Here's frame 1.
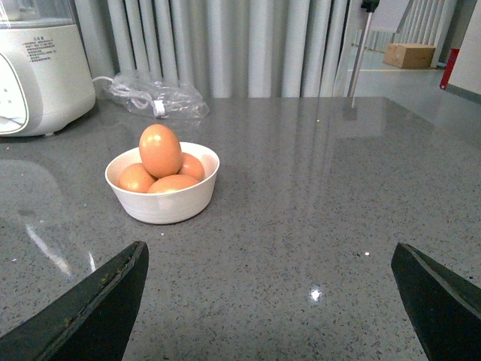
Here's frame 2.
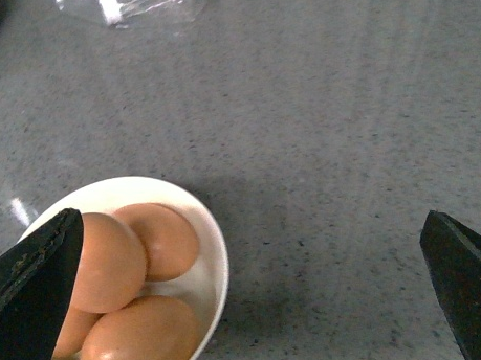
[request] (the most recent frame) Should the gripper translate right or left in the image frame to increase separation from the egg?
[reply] Right.
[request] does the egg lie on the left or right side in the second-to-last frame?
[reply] Left.
